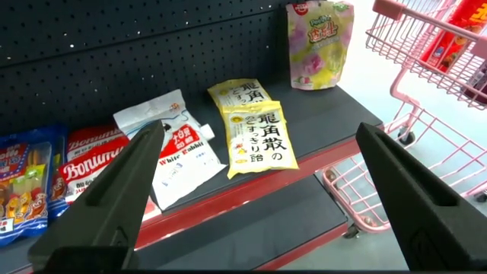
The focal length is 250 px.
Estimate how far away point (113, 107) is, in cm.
56.6
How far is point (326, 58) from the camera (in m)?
0.606
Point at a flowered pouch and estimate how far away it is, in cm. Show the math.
Pixel: (319, 42)
Edge pixels: (289, 46), (349, 43)
Span in pixels = sqrt((349 - 289)^2 + (46 - 43)^2) = 60 px
True span: about 15.2 cm
Depth = focal length * true span / span in pixels = 250 * 15.2 / 60 = 63.3 cm
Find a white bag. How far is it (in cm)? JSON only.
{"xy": [171, 148], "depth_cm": 46.5}
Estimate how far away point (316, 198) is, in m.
0.884
